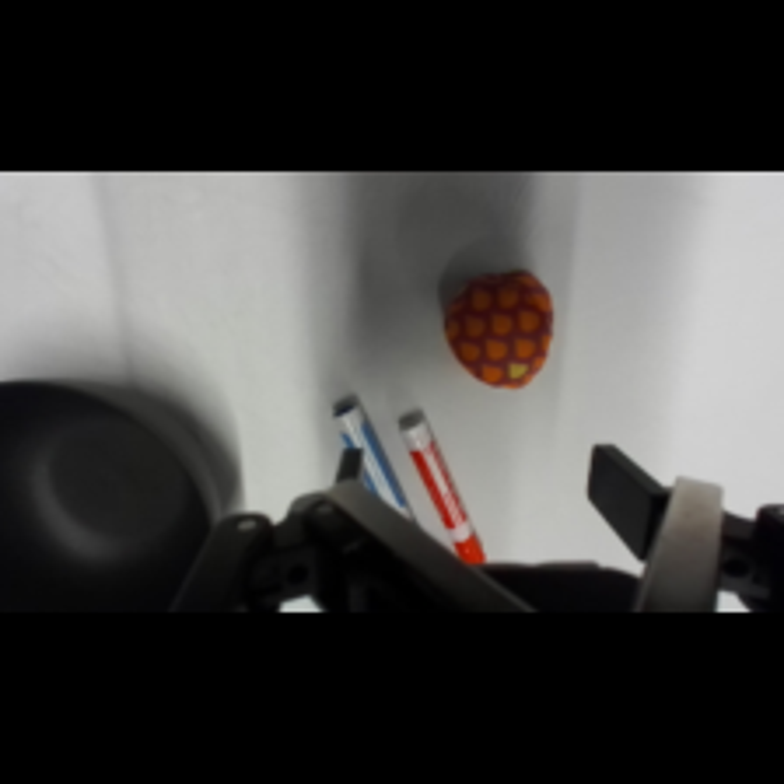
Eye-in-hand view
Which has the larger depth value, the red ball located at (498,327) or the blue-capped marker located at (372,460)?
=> It's the blue-capped marker.
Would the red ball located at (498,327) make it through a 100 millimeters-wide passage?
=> Yes.
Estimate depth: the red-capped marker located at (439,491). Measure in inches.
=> The camera is 11.2 inches from the red-capped marker located at (439,491).
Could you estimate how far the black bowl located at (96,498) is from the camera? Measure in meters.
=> About 0.289 meters.
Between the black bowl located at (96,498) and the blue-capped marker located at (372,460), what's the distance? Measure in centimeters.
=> Estimated: 19.2 centimeters.
